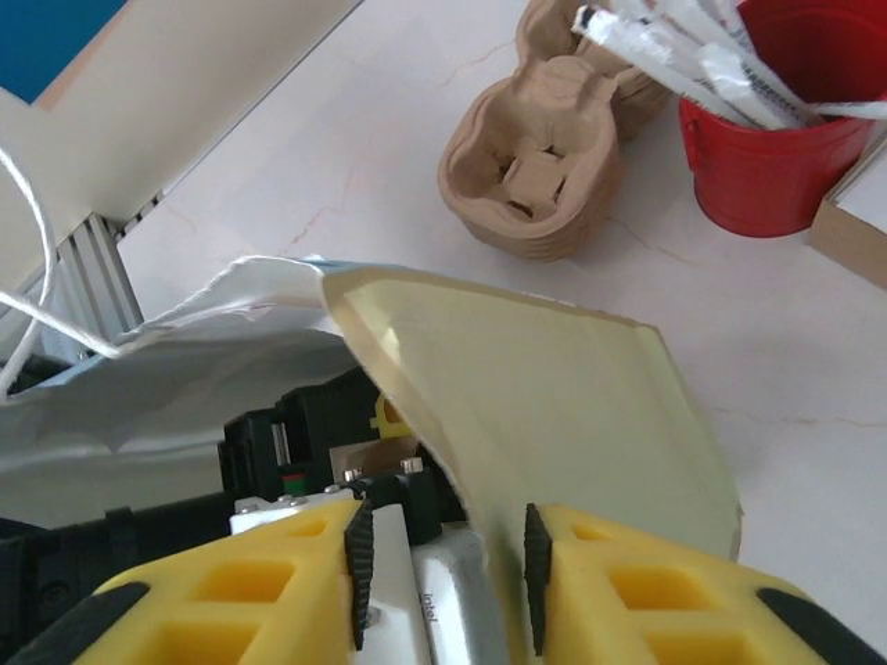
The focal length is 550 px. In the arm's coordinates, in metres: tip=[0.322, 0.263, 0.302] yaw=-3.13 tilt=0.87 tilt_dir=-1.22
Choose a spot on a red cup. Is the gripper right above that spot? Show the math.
Red cup: pixel (762, 180)
Where the gripper would land: (486, 527)
Offset right in the image ≈ 0.105 m
Offset up in the image ≈ 0.183 m
Image right, in the arm's axes = (cos(yaw), sin(yaw)) = (cos(-3.13), sin(-3.13)) = (-1.000, -0.012)
Image up, in the arm's axes = (-sin(yaw), cos(yaw)) = (0.012, -1.000)
Move = offset right × image right + offset up × image up = 0.105 × (-1.000, -0.012) + 0.183 × (0.012, -1.000) = (-0.103, -0.184) m
Target = tip + move = (0.322, 0.263) + (-0.103, -0.184) = (0.219, 0.079) m
Length of the move = √((-0.103)² + (-0.184)²) = 0.211 m
Lined up (within 0.02 m)? 0.211 ≥ 0.02, so no
